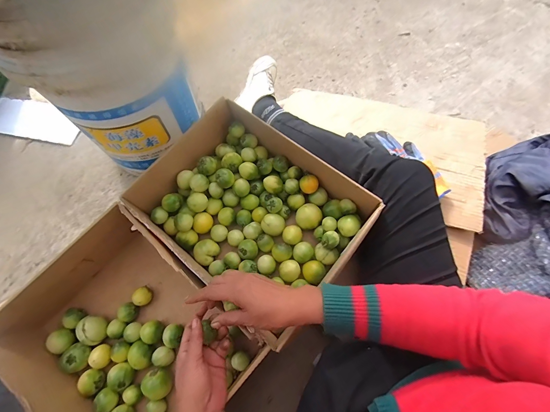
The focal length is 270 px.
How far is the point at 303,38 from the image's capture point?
0.93m

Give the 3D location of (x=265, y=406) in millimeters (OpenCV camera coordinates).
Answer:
(-17, 347, 469)

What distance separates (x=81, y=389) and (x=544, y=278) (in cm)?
80.3

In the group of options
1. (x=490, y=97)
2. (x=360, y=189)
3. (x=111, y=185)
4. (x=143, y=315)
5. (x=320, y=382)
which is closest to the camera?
(x=320, y=382)

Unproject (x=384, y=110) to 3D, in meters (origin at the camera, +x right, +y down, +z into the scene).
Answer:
(0.268, -0.236, 0.665)

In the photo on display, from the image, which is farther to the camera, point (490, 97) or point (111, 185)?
point (490, 97)

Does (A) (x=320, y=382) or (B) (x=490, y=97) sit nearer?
(A) (x=320, y=382)

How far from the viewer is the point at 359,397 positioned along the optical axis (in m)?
0.30

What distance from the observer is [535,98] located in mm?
801

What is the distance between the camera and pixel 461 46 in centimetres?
88.5

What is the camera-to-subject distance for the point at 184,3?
107.0 cm

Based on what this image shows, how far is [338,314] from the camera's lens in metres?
0.31

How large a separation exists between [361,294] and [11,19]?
1.747ft

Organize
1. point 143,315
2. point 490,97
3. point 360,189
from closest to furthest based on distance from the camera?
1. point 360,189
2. point 143,315
3. point 490,97

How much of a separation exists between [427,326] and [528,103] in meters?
0.88

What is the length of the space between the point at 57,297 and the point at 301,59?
34.89 inches

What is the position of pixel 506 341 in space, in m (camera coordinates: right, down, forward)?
(0.204, 0.119, 0.238)

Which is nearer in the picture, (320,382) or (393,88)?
(320,382)

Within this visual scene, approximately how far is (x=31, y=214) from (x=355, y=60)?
3.361 feet

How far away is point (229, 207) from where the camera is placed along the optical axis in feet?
1.75

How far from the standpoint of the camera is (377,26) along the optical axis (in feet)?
3.12

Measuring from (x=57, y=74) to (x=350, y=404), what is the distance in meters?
0.59

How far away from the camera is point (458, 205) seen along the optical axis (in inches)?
21.13
